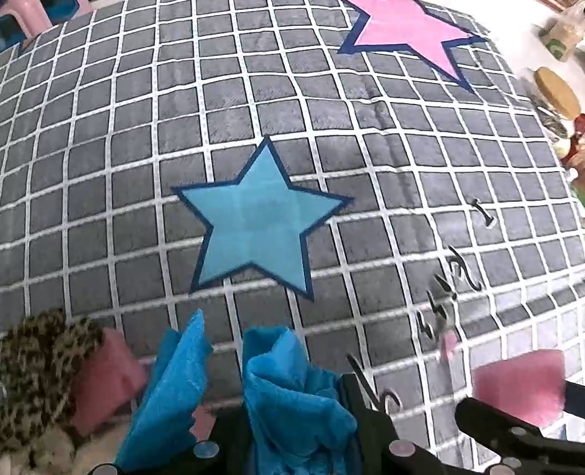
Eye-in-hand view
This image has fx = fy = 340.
### Quick sanity check: the checked cushion at (91, 156) more than 50 cm out from the camera? (yes/no)
no

### How much more depth does pixel (318, 109) have than pixel (296, 251) in cm? A rough figure will do.
Looks like 4 cm.

### What is the distance between the camera and pixel (28, 171) in cm? A rough figure will do.
The camera is 24 cm from pixel (28, 171).

### Who is nearer to the camera, pixel (524, 399) or pixel (254, 398)?
Pixel (254, 398) is nearer the lens.

### what is distance between the checked cushion at (91, 156) and pixel (296, 251)
[cm] A rough figure will do.
About 20 cm apart.

